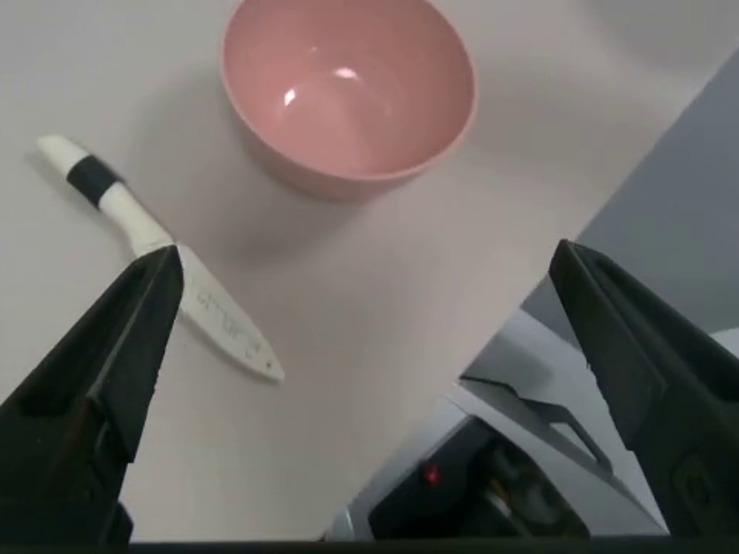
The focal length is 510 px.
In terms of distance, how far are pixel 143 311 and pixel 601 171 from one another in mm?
385

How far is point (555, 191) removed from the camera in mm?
382

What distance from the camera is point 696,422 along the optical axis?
81 mm

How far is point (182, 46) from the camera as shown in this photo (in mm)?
349

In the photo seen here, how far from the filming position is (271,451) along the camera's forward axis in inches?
10.63

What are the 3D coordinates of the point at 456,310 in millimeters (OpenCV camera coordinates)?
(55, 21, 327)

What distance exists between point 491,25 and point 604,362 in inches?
15.82

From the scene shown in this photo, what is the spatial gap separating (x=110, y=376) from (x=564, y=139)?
39.6cm

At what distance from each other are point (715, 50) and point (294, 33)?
1.349 ft

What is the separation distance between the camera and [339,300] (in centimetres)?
31.0

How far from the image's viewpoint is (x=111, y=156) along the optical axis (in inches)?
12.12

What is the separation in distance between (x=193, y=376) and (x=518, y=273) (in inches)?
8.67

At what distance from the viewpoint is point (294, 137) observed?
0.341m

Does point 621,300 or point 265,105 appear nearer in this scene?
point 621,300

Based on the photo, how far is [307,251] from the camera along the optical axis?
0.316 meters

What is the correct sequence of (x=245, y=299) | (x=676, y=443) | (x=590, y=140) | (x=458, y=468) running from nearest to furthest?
(x=676, y=443)
(x=245, y=299)
(x=590, y=140)
(x=458, y=468)

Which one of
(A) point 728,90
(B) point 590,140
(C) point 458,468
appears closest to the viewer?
(B) point 590,140

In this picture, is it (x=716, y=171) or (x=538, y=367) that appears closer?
(x=716, y=171)

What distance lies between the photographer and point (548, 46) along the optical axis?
0.438 m

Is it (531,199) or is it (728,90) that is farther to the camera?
(728,90)

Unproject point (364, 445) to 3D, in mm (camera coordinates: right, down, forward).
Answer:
(-3, 96, 283)

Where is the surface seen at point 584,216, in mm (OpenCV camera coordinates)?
(157, -45, 380)

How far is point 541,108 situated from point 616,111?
0.231 ft
